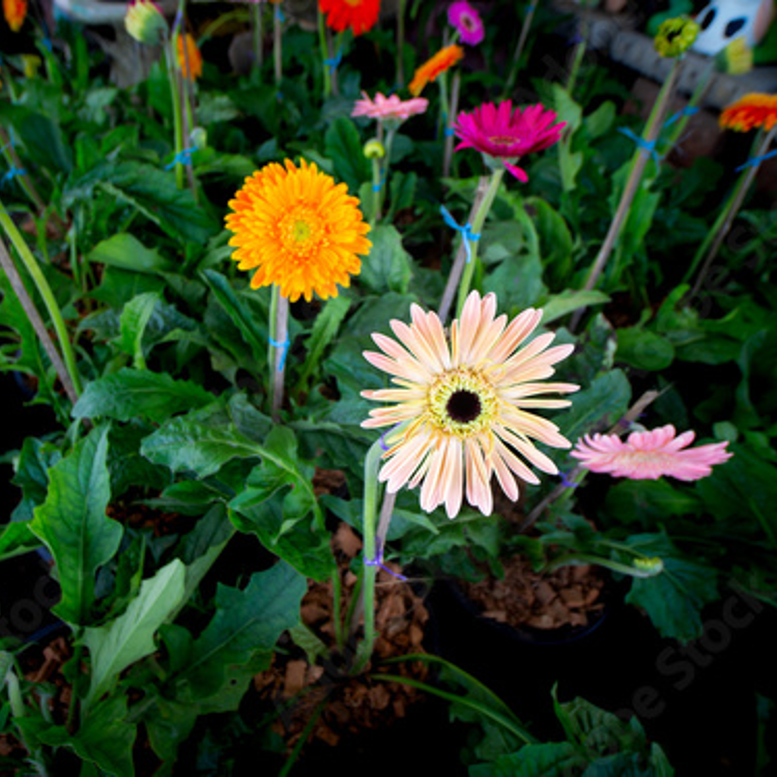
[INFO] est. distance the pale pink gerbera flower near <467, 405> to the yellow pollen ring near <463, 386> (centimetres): 0.9
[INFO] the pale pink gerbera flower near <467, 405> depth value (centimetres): 30.2
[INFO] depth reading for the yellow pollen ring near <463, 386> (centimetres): 30.6
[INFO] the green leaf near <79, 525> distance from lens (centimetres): 40.9
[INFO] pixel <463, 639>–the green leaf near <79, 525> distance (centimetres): 32.0
